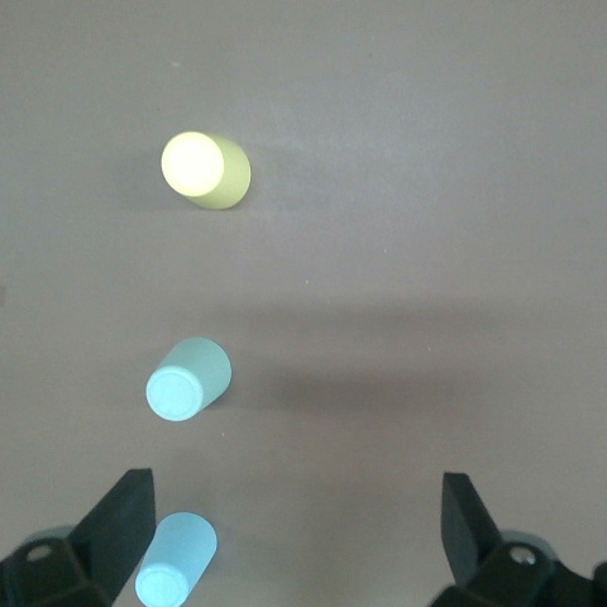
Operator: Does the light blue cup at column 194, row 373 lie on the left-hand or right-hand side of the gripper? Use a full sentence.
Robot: Relative to my fingers, the light blue cup at column 194, row 373 is on my left.
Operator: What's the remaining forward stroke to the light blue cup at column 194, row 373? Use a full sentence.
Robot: The remaining forward travel before the fingers are even with the light blue cup at column 194, row 373 is 0.308 metres.
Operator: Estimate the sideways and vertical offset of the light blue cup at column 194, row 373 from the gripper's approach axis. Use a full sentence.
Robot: Aligning the claw with the light blue cup at column 194, row 373 in gripper coordinates takes 0.123 metres left and 0.042 metres down.
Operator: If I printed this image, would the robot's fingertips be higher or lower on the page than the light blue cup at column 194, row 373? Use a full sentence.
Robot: The robot's fingertips are lower in the image.
